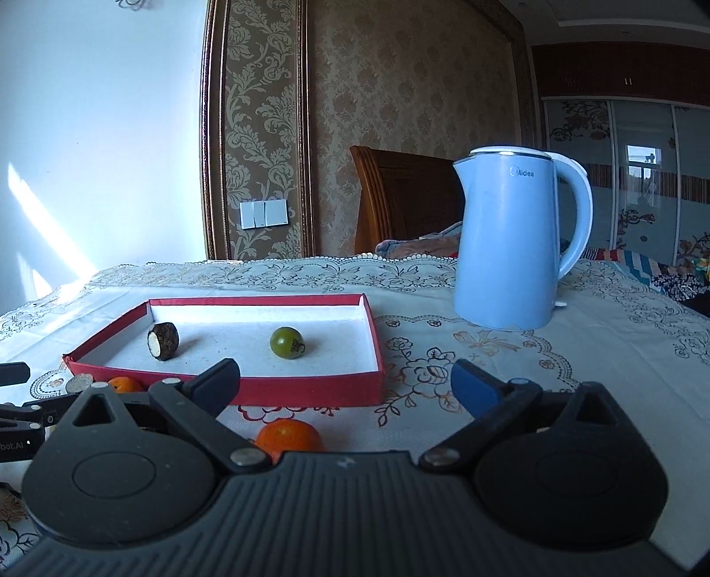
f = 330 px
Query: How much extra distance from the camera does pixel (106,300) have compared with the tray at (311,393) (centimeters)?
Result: 26 cm
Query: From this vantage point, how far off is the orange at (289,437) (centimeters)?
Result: 19 cm
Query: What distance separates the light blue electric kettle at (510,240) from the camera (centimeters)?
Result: 37 cm
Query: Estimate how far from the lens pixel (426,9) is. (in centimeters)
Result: 145 cm
